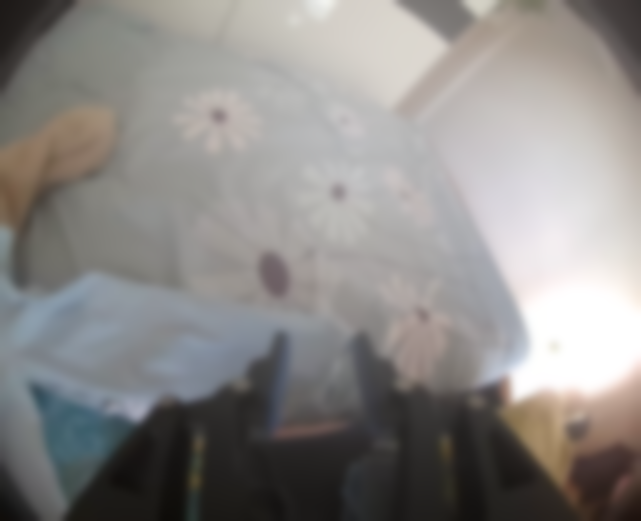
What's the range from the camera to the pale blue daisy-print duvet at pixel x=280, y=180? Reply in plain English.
That's 390 mm.
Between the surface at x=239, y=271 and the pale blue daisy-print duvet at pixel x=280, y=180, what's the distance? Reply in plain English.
roughly 198 mm
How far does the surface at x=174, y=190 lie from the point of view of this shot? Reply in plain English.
I'd say 272 mm.
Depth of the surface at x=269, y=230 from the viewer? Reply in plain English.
It's roughly 324 mm from the lens.
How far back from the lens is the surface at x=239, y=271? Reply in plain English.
Its depth is about 268 mm.
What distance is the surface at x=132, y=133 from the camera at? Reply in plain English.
Looks like 282 mm.
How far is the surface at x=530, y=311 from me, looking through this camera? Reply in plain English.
It's about 1272 mm away.
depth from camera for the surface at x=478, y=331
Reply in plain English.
The surface at x=478, y=331 sits about 449 mm away.
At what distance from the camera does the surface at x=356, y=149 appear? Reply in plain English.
About 566 mm.
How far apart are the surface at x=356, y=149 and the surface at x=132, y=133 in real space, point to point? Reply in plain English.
Roughly 512 mm in a straight line.
